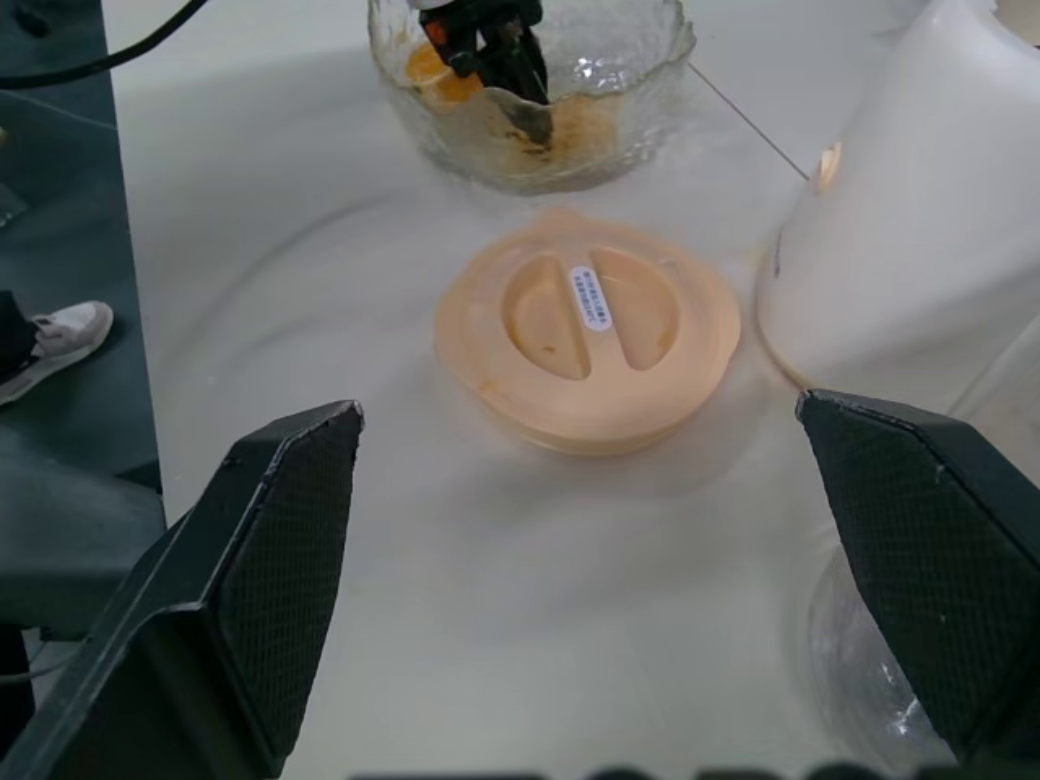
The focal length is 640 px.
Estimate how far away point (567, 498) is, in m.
0.26
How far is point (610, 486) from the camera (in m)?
0.27
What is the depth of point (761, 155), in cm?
40.3
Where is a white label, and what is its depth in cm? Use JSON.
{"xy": [590, 296], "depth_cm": 29.3}
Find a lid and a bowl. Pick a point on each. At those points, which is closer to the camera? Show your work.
Lid: pixel (590, 332), depth ≈ 28.2 cm
Bowl: pixel (615, 52), depth ≈ 41.6 cm
Comparison: 28.2 < 41.6
Closer to the camera: lid
